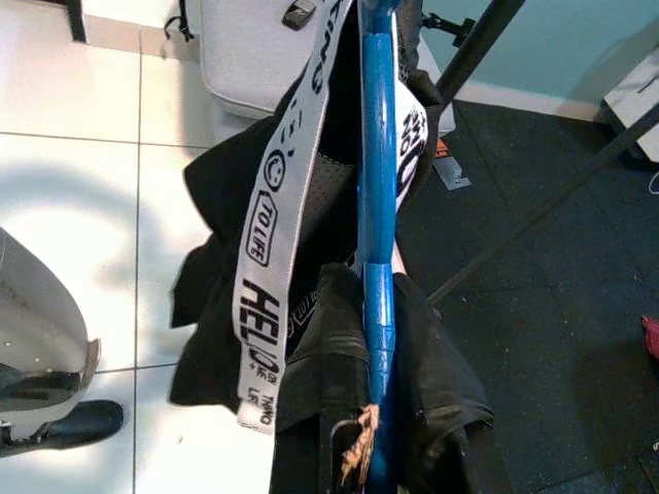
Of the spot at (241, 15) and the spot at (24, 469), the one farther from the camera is the spot at (241, 15).
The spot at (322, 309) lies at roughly 7.9 cm from the camera.
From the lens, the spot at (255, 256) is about 16.7 cm away.
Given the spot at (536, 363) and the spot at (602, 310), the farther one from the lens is the spot at (602, 310).
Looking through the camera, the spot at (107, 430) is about 66.6 cm away.
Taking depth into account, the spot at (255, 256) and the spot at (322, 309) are 9.3 cm apart.
